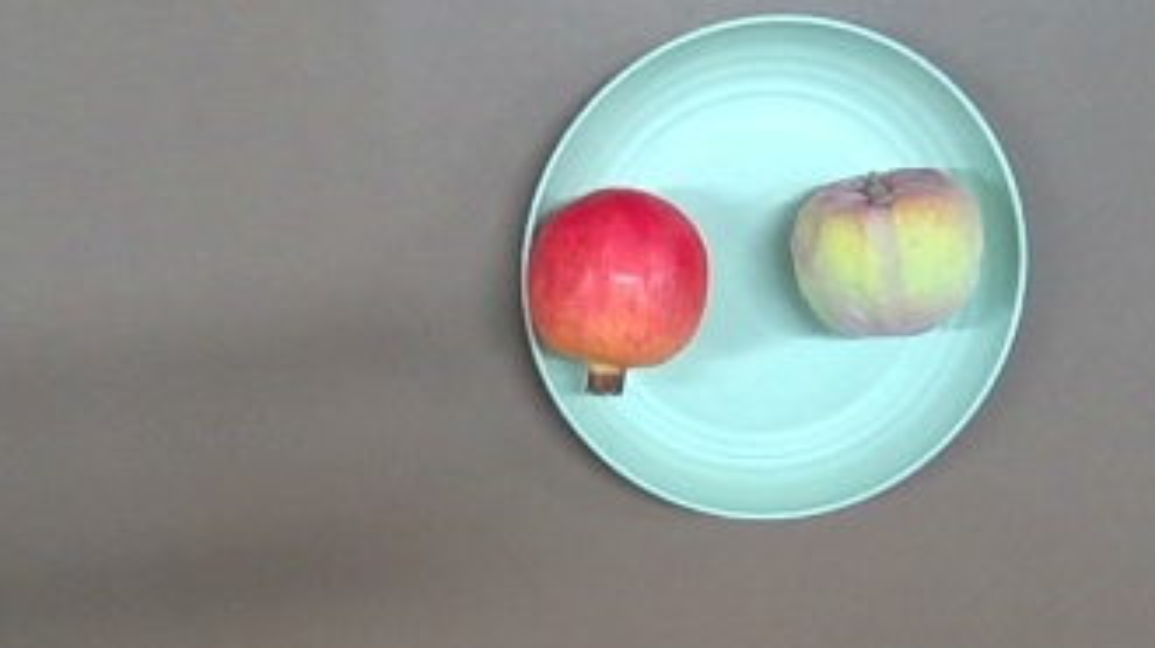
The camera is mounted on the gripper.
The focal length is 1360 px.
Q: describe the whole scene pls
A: A round mint-green plate sits on a plain grey-brown surface, seen from above. On it are a red pomegranate at the left edge and a yellowish, purple-tinged fruit toward the right. The surface around the plate is empty.
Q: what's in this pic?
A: A pale green plate holding a red pomegranate and a yellow-and-purplish fruit that looks like a peach.
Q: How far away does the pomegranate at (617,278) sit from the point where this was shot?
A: 55.2 cm
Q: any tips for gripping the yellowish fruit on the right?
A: Close slowly around its sides with light force, since it could bruise.
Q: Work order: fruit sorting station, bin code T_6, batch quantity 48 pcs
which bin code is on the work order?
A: The bin code is T_6.
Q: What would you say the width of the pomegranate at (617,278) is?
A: 7.9 cm
